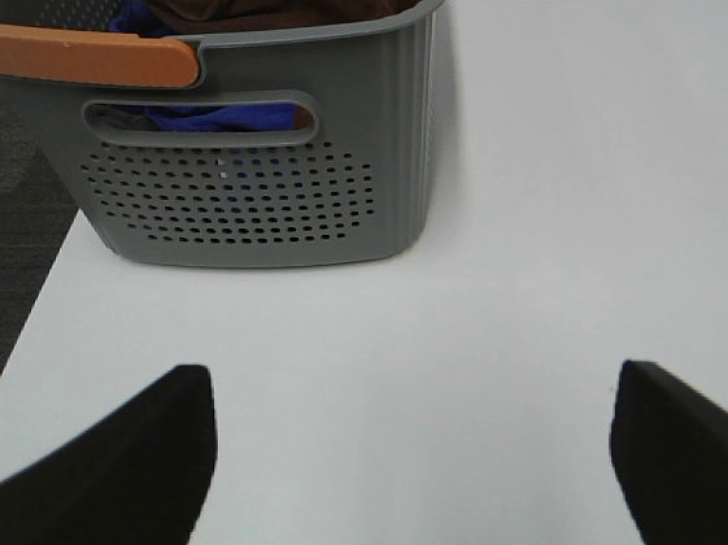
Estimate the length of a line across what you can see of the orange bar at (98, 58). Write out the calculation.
Actual size ≈ 2.6 cm
Edges: (97, 84), (101, 31)
Size in pixels = √((101 - 97)² + (84 - 31)²) = 53 px
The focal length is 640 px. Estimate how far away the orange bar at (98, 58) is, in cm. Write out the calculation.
Depth = focal length × actual size / size in pixels = 640 × 2.6 / 53 = 31.4 cm
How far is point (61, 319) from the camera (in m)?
0.434
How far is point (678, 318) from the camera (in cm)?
42.5
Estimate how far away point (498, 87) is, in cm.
59.5
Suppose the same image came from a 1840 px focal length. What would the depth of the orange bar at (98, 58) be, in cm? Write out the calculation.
Depth = focal length × actual size / size in pixels = 1840 × 2.6 / 53 = 90.3 cm
